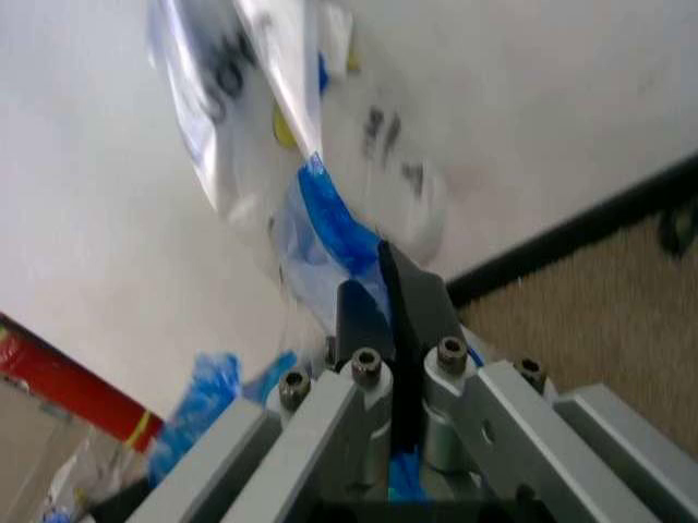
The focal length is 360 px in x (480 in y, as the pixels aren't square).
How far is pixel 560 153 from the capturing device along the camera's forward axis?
0.436 m

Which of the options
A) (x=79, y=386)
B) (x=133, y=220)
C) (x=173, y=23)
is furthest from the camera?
(x=79, y=386)

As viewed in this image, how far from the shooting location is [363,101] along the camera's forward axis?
1.302 ft

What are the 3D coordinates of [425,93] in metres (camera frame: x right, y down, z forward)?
(0.096, -0.150, 0.412)

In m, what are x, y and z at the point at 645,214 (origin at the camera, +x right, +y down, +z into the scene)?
(0.402, -0.050, 0.465)

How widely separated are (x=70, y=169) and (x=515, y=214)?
64.9 centimetres

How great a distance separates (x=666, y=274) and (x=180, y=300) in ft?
2.429

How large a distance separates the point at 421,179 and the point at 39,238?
647 mm

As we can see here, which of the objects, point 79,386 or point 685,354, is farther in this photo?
point 79,386

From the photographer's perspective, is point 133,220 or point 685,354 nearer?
point 685,354

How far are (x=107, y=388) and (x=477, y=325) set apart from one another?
0.891 meters

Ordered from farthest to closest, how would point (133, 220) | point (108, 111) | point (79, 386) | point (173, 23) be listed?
point (79, 386), point (133, 220), point (108, 111), point (173, 23)

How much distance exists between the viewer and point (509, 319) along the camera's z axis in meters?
0.531

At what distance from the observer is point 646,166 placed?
1.428 feet

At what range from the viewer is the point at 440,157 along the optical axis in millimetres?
454

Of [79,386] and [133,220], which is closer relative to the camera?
[133,220]

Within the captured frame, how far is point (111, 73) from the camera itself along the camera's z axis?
1.434 ft

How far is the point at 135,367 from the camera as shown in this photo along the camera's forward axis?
80.5 cm

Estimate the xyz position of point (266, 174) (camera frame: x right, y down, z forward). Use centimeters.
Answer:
(-9.2, -7.9, 42.2)

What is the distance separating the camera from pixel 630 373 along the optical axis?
0.408 meters

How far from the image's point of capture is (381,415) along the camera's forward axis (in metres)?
0.087

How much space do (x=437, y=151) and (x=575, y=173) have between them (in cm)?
17.9

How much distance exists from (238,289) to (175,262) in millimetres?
111
